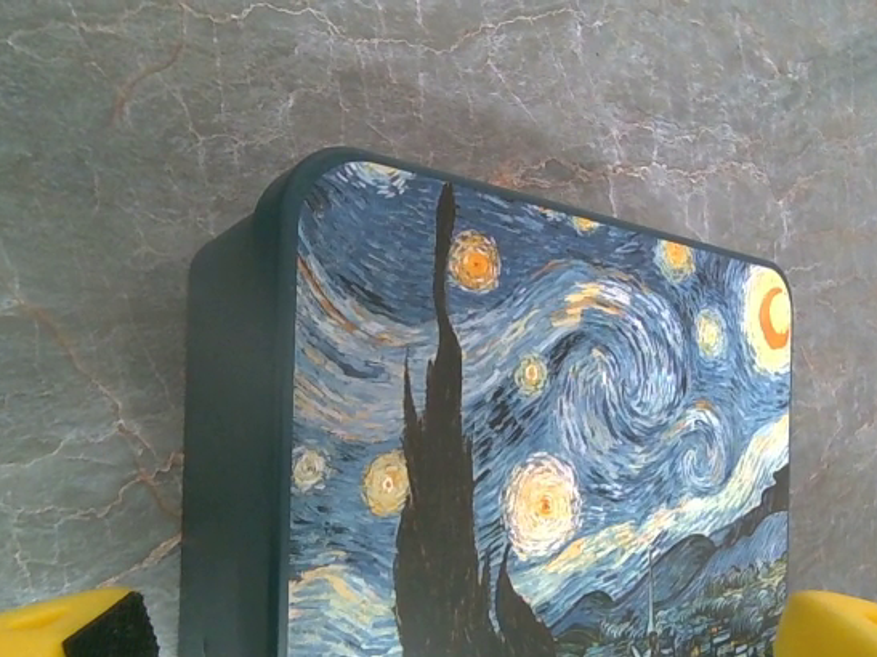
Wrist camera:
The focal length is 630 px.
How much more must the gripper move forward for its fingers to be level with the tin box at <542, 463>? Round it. The tin box at <542, 463>: 5 cm.
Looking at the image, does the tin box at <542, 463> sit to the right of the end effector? Yes.
